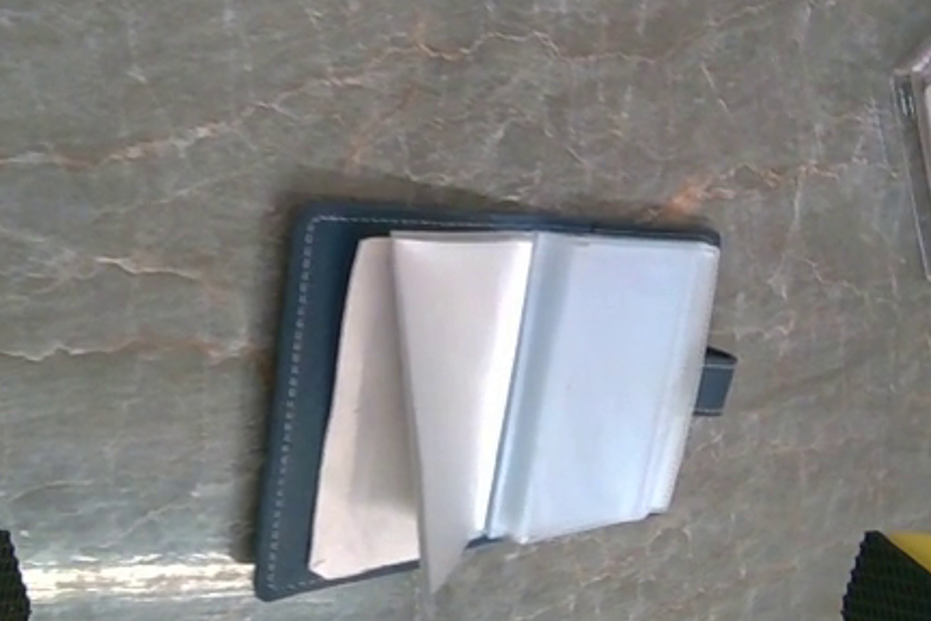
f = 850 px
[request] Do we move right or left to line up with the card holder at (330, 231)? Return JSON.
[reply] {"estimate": "left"}
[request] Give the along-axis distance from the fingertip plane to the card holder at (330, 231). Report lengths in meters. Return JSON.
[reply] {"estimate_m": 0.119}
